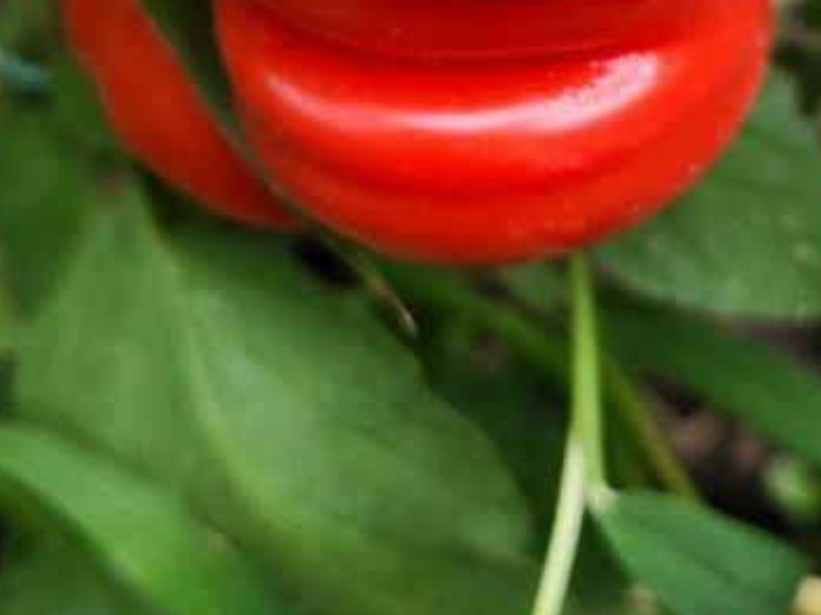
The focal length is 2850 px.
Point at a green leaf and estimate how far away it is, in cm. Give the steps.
Position in the image: (277, 426)
Edge pixels: (71, 263), (525, 609)
Size in pixels = √((525 - 71)² + (609 - 263)²) = 571 px
Physical size ≈ 6.0 cm
Depth = focal length · physical size / size in pixels = 2850 · 6.0 / 571 = 29.9 cm
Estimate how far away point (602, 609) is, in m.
0.31
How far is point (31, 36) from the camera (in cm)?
32.8
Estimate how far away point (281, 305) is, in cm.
30.6
